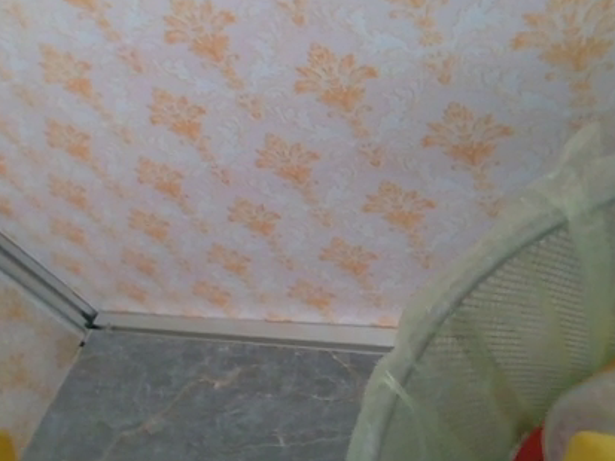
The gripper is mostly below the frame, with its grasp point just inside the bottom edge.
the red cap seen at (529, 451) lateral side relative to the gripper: right
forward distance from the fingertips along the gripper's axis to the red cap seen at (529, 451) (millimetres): 135
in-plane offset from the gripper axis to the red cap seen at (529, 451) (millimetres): 114 right; 138 down
